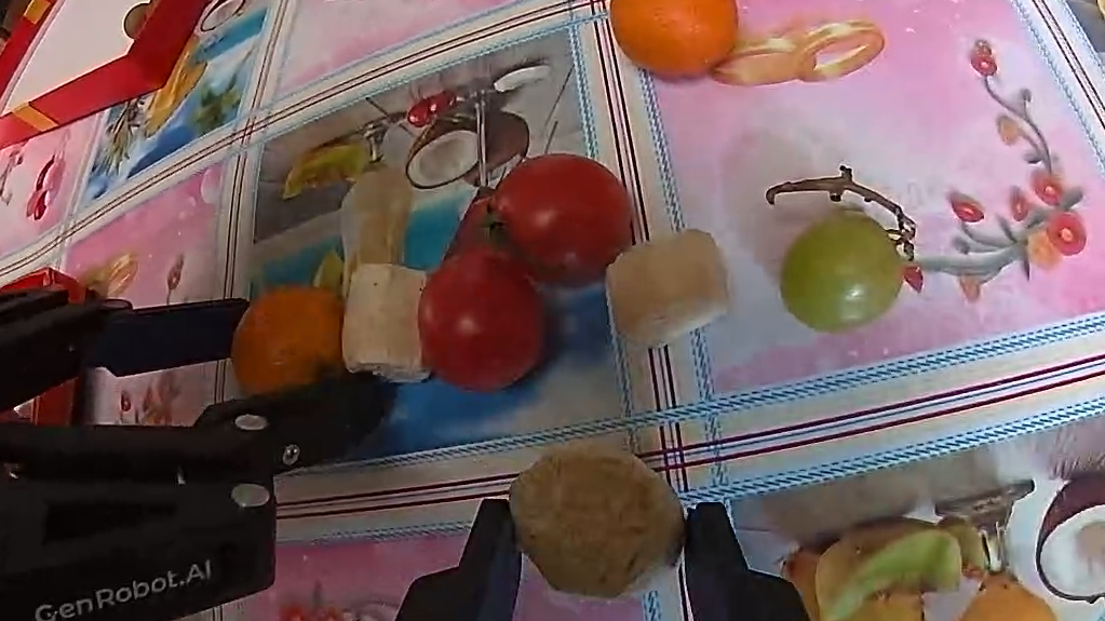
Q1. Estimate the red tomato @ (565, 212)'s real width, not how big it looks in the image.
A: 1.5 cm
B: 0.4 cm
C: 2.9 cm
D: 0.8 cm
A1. C: 2.9 cm

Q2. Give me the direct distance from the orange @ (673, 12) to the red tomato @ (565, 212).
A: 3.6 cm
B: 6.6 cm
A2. B: 6.6 cm

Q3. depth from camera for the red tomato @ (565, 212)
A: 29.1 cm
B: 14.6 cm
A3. B: 14.6 cm

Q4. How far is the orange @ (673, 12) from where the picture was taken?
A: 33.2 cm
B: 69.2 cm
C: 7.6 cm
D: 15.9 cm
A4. D: 15.9 cm

